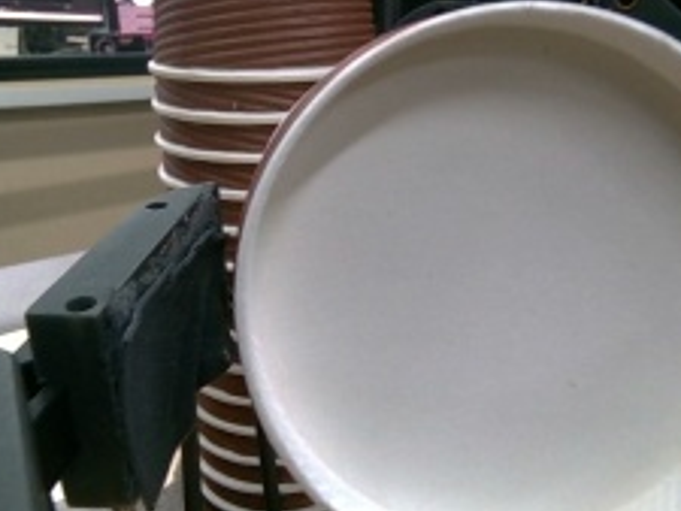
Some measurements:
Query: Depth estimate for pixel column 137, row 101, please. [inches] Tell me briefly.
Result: Depth: 62 in.
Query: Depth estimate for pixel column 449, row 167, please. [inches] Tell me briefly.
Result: Depth: 3 in.
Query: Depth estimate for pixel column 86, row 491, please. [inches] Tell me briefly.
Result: Depth: 3 in.
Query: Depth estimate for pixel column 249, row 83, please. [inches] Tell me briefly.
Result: Depth: 9 in.
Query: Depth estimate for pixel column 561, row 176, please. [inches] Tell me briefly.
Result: Depth: 3 in.
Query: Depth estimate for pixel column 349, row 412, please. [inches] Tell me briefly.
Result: Depth: 3 in.
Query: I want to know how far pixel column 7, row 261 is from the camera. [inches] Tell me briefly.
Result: 59 in, roughly.
